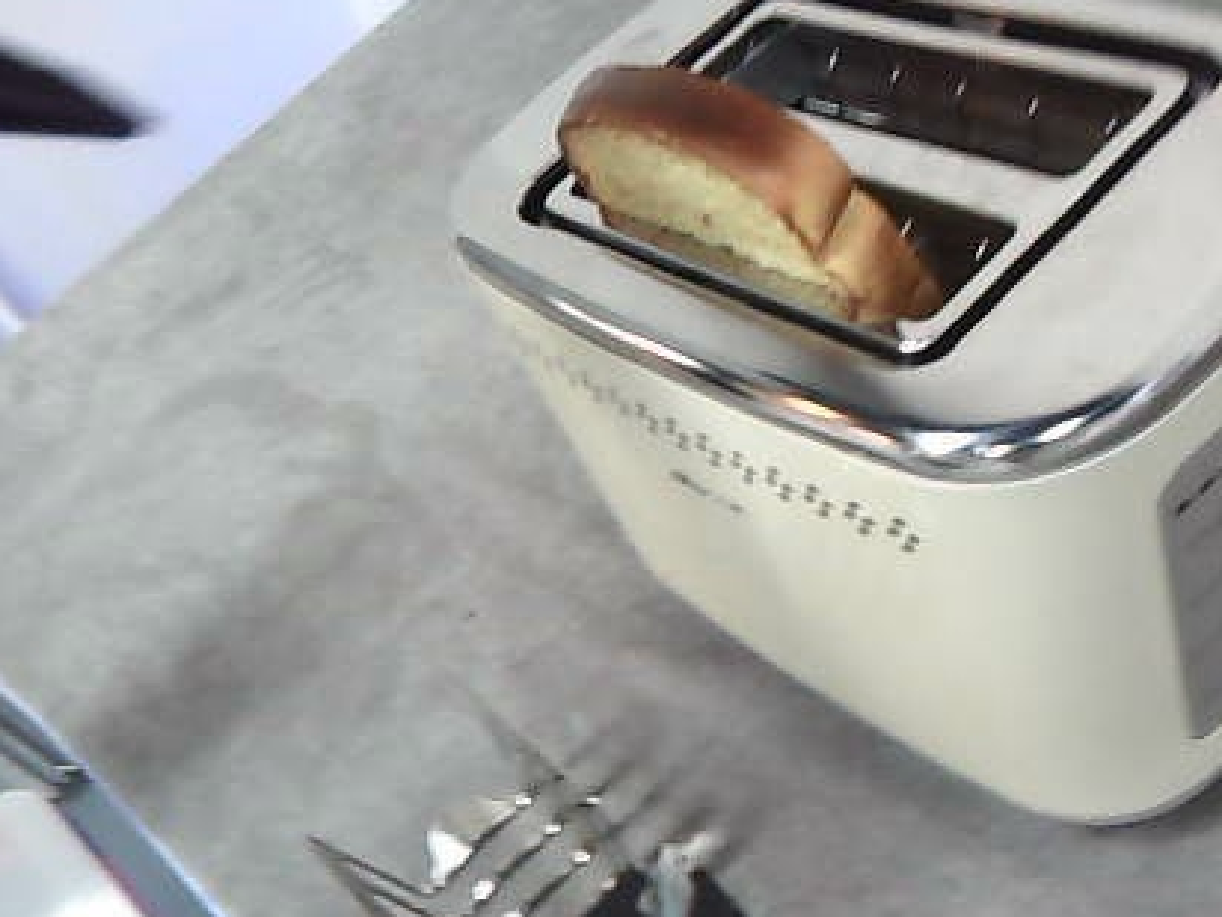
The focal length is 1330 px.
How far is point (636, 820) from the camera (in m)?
0.47
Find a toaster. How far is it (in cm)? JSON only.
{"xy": [1051, 523], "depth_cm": 28.8}
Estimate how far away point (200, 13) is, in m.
1.42
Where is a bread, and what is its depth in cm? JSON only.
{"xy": [701, 167], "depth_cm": 30.3}
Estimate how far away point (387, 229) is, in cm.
77.0
